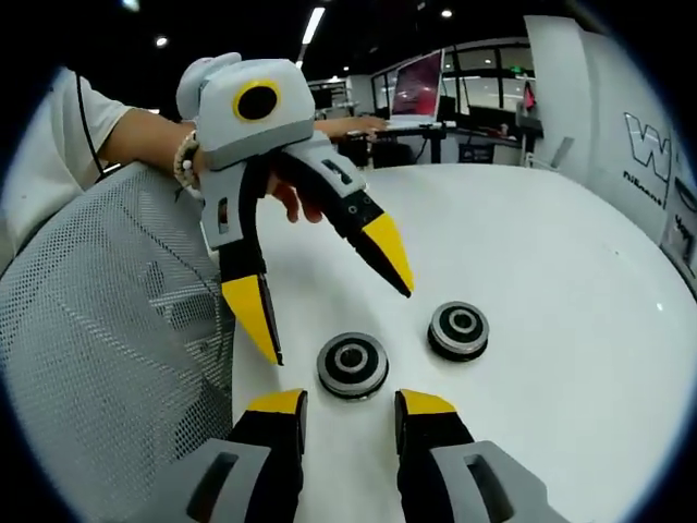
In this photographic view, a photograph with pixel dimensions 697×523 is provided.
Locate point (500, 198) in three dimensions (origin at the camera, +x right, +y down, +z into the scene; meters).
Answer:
(0.277, -0.146, 0.344)

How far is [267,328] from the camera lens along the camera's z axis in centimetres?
10.4

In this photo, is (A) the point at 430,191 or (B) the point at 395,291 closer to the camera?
(B) the point at 395,291

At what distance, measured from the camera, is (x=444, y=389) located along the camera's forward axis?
122 millimetres

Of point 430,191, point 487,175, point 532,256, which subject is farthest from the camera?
point 487,175

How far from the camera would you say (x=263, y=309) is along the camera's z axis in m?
0.11

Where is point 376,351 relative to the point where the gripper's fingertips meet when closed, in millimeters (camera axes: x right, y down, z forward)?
(11, -18, 6)

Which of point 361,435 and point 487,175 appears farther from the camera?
point 487,175

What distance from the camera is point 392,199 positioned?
350 millimetres

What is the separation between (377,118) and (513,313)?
553mm

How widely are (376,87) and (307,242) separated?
19.223 ft

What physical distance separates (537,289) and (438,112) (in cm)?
52.7

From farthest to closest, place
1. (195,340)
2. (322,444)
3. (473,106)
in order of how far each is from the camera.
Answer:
(473,106) → (195,340) → (322,444)

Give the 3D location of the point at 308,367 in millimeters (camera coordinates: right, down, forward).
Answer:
(-29, 61, 146)

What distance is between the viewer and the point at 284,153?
0.13m

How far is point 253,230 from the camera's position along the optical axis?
4.97 inches

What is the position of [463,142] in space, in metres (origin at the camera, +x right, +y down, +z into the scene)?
(0.991, -1.198, 1.605)

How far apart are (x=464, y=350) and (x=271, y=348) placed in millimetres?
111

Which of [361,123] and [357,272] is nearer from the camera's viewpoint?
[357,272]

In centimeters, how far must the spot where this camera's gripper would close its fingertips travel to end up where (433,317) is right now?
6.5

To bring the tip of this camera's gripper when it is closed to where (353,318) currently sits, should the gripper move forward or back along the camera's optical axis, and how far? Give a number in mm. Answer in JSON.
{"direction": "forward", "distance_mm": 50}

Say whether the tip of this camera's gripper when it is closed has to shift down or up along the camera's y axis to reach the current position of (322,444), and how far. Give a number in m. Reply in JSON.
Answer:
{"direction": "down", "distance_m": 0.033}

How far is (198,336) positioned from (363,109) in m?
5.80

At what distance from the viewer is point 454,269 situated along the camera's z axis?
20.7 cm

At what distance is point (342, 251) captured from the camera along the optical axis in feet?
0.81

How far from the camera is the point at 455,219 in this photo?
0.937 ft

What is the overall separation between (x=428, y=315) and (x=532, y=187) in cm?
52.5
